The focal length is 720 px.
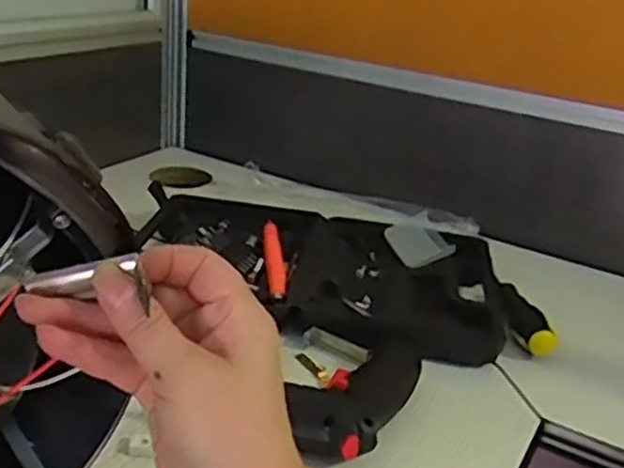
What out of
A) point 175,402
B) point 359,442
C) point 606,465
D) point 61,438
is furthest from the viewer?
point 606,465

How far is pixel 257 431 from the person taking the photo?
0.273 m

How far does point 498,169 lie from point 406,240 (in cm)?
16.1

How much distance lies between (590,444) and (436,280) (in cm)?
20.7

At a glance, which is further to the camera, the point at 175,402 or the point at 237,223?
the point at 237,223

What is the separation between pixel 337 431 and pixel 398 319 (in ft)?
0.565

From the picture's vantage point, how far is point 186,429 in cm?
26.8

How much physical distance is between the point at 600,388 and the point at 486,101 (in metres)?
0.336

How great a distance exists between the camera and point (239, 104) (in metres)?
0.936

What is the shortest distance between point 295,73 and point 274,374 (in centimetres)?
64.5

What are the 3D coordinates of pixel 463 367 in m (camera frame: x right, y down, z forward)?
(0.121, 0.107, 0.578)

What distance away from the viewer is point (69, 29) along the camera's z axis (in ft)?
2.715

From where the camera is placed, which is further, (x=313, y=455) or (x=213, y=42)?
(x=213, y=42)

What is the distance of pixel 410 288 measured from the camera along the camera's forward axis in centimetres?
65.7

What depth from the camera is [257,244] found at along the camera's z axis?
0.715m

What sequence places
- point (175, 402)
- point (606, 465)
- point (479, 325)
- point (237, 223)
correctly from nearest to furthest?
point (175, 402)
point (606, 465)
point (479, 325)
point (237, 223)

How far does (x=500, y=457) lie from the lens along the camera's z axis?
51.5cm

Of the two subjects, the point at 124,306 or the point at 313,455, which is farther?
the point at 313,455

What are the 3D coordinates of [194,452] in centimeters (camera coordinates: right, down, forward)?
(-4.4, 8.2, 26.7)

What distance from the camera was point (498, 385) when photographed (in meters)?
0.564

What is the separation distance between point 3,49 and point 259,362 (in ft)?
1.996

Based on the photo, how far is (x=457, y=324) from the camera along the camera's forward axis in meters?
0.603

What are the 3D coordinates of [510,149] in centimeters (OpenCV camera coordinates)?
(21.6, -9.2, 79.7)
